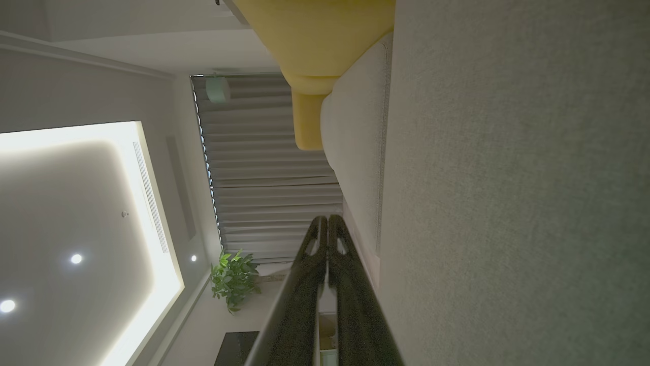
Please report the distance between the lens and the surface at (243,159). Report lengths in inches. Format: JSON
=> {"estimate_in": 146.5}
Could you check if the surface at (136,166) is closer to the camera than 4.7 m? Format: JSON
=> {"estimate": true}
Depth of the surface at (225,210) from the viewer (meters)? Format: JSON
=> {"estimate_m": 3.978}
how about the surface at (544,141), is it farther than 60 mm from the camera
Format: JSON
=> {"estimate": true}
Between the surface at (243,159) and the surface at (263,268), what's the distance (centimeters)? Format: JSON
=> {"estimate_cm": 180.4}
